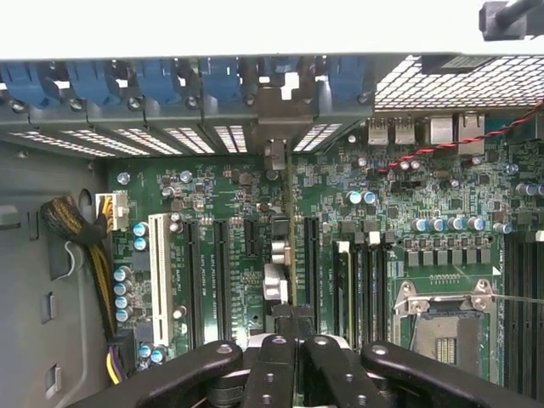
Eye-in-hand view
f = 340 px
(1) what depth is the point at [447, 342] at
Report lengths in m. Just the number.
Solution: 0.236
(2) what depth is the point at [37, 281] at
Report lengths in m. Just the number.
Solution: 0.161
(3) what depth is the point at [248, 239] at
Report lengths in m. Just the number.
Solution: 0.226
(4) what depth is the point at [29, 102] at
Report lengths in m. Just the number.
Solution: 0.110
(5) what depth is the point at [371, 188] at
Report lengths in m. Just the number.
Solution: 0.232
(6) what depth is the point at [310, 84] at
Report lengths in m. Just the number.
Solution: 0.119
